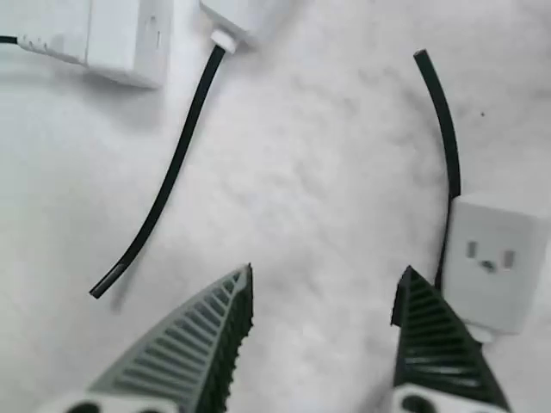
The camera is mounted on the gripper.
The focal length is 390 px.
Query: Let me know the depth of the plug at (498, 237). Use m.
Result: About 0.142 meters.
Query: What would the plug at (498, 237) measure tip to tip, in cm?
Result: Around 5.6 centimeters, longest side.
